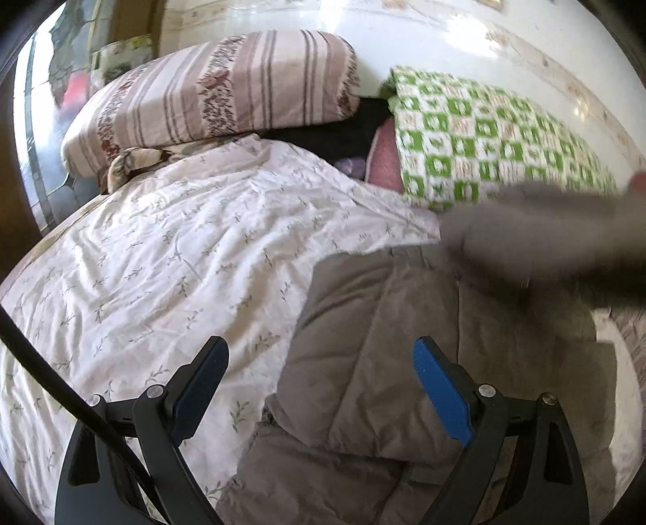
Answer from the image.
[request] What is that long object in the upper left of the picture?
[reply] It is a striped pillow with a patterned cover.
[request] What's the range from the camera to the green checked blanket near column 477, row 145 (centimetres)? Digits only.
[reply] 32.0
[request] Which one is less deep in the scene, the point near column 384, row 165 or the surface at column 306, row 432?
[reply] surface at column 306, row 432
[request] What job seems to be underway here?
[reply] A grey-brown padded garment seems to be getting folded or arranged on a bed.
[request] Give an estimate of the distance between the point near column 384, row 165 and the brown padded jacket near column 387, row 347. Answer in centimetres. Digits only.
[reply] 38.4
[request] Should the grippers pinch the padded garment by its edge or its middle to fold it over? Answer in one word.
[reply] Edge
